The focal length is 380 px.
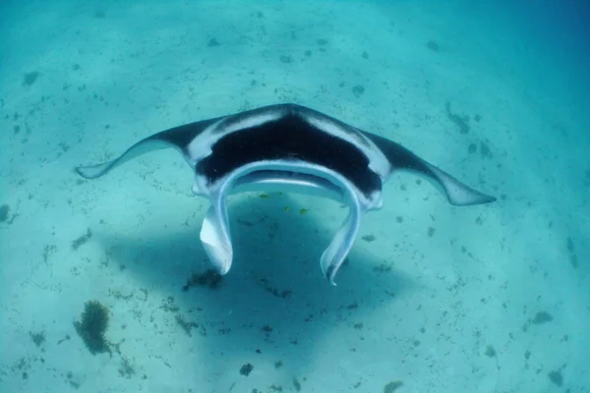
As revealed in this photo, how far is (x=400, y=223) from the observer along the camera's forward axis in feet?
19.5

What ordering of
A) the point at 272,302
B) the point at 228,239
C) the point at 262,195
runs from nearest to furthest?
the point at 228,239 → the point at 272,302 → the point at 262,195

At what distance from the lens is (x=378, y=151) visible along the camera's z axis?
344 cm

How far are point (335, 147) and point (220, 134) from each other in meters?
0.96

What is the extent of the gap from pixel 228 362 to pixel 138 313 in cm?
130

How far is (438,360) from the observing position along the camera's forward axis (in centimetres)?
489

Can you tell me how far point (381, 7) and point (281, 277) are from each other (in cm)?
1258

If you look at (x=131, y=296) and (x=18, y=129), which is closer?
(x=131, y=296)

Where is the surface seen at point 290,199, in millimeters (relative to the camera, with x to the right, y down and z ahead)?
(-66, 52, 5734)

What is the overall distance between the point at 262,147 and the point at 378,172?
1.07 metres

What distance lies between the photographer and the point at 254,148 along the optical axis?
9.21 ft

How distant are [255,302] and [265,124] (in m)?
2.58

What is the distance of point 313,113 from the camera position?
10.1 ft

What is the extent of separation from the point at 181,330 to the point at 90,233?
214 centimetres

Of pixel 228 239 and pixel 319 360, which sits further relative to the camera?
pixel 319 360

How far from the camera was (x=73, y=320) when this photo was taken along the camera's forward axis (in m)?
4.76

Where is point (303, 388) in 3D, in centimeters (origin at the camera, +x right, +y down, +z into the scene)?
(9, 217, 431)

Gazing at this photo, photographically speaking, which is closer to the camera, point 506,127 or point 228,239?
point 228,239

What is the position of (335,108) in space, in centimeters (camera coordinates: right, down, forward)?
(83, -179, 777)

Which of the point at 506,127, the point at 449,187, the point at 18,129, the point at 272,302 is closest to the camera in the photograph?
the point at 449,187

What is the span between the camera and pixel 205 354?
4406mm

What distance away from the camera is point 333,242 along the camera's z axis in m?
2.82

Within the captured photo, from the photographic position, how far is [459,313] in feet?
17.6
